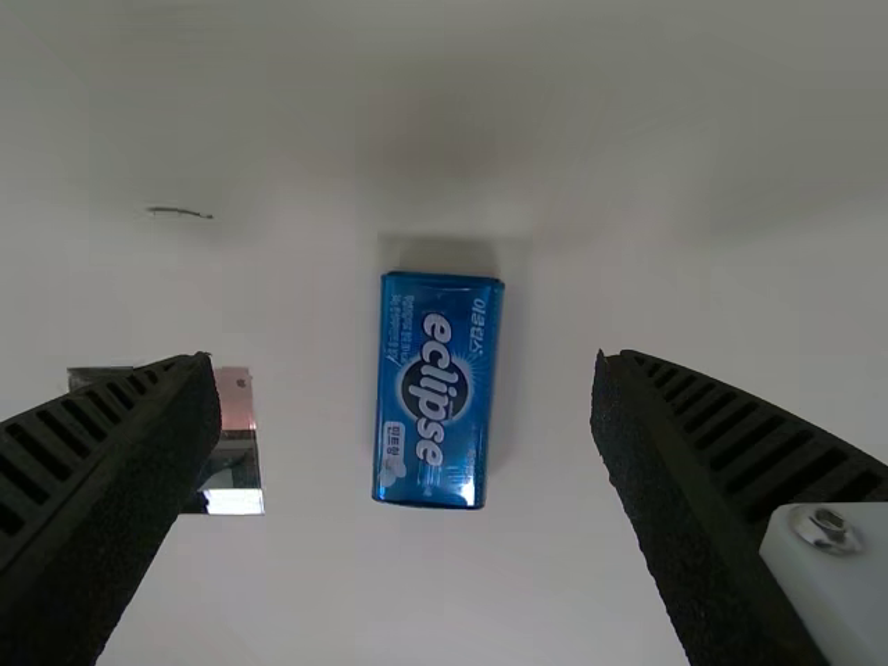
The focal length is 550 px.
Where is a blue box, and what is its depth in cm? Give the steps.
Position in the image: (439, 326)
Edges: (428, 507), (443, 275)
Apparent size = √((443 − 428)² + (507 − 275)²) = 232 px
Real size ≈ 7.8 cm
Depth = focal length × real size / apparent size = 550 × 7.8 / 232 = 18.5 cm
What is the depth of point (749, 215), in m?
0.185
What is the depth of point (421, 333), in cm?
17.7
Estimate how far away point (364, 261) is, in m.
0.193
